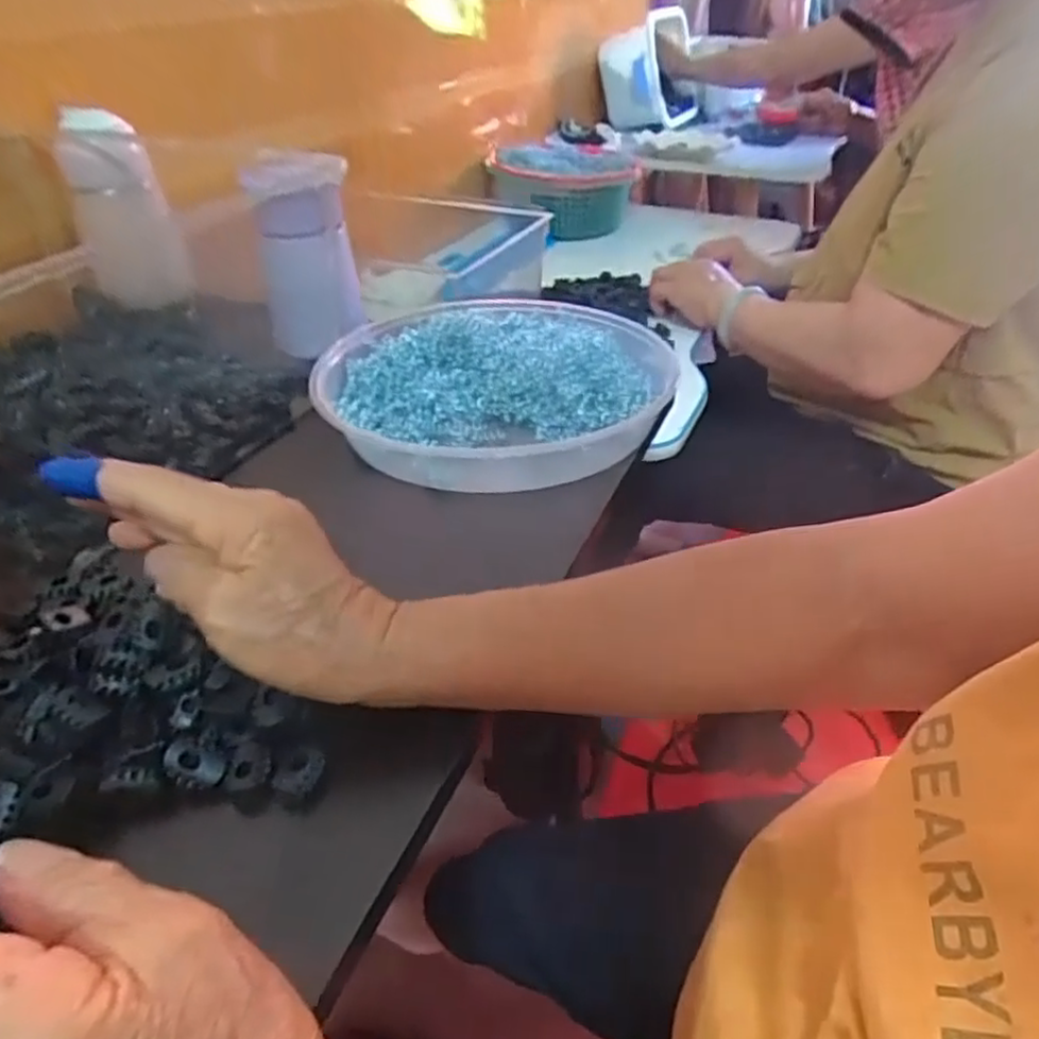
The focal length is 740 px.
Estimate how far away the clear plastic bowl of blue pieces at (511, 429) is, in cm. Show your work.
Edges: (309, 392), (674, 392)
Actual span ≈ 24.6 cm
Span in the image = 674 - 309 = 365 px
Distance from the camera = focal length · actual span / span in the image = 740 · 24.6 / 365 = 49.9 cm
